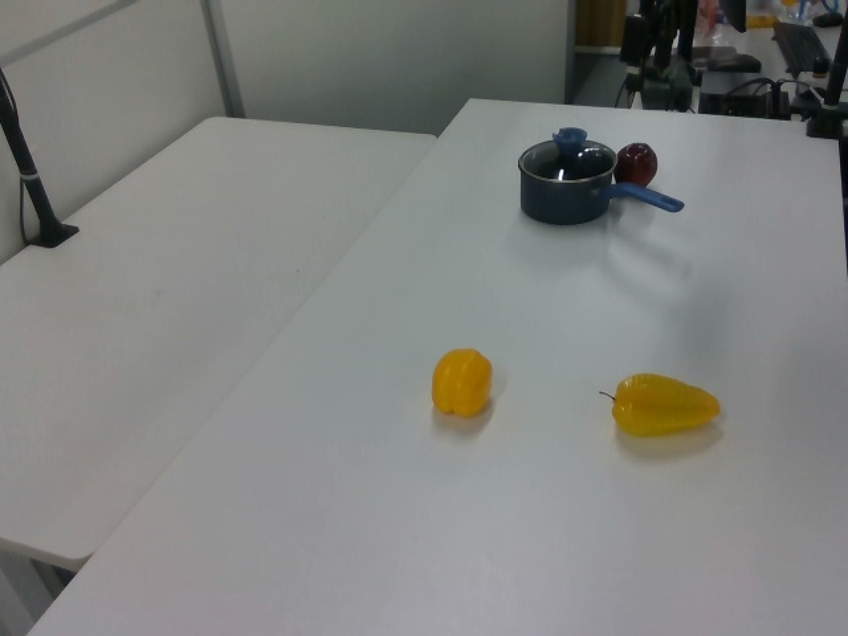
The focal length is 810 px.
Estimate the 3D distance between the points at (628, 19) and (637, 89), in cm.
9.8
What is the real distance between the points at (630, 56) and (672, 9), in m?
0.089
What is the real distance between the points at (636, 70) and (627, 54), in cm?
2.7
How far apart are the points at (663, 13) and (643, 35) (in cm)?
5.4
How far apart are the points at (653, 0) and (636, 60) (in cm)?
7.3
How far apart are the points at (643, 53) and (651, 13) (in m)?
0.048
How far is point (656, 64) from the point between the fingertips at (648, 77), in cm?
4.3
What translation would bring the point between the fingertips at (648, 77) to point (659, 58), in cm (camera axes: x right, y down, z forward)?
2.1, -3.2, 2.2
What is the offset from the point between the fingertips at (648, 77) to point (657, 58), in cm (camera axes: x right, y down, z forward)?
1.9, -3.3, 2.3
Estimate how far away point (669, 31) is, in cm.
108.0
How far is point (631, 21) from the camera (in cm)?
99.9
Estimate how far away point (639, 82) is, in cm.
105.7
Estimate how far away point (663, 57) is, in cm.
111.7
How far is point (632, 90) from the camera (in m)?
1.069
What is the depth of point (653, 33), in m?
1.027
